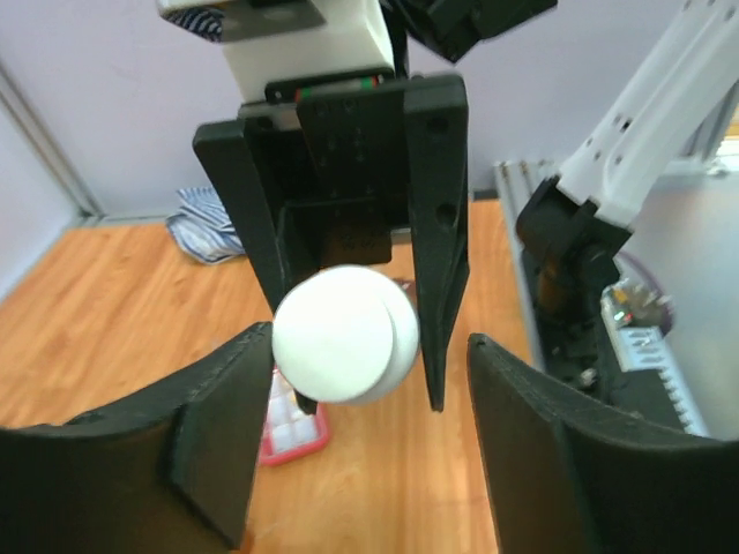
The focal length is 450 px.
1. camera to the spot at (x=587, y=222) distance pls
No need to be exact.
About 36 centimeters
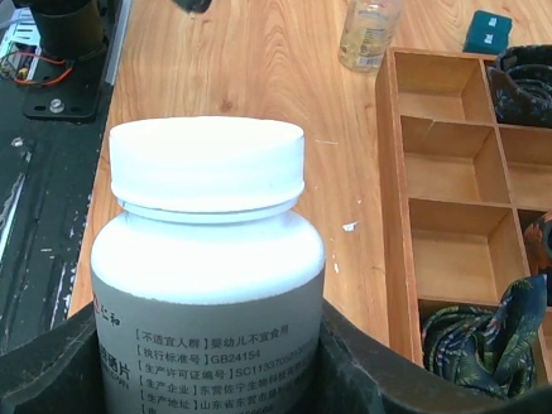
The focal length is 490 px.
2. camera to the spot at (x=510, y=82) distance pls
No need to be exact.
About 43 centimeters
